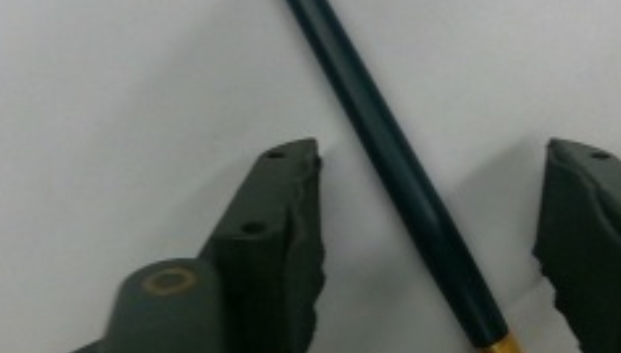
[request] Roughly how far is the surface at 64,241 from the surface at 417,111 in the actual scene? Round it.
[reply] 3 in.
[request] What depth does the camera see the surface at 64,241 at? Round it.
[reply] 4 in.
[request] How far away from the viewer does the surface at 119,201 sit? Round it.
[reply] 4 in.
[request] Taking 2 in as the threshold, is the surface at 614,196 beyond it from the camera? Reply YES or NO.
[reply] YES.
[request] How far away from the viewer does the surface at 446,343 sit? Round it.
[reply] 4 in.
[request] Where along the depth axis is the surface at 451,351, counting from the camera? Round it.
[reply] 4 in.
[request] How far away does the surface at 417,111 sit from the point where this was shot? Round it.
[reply] 4 in.
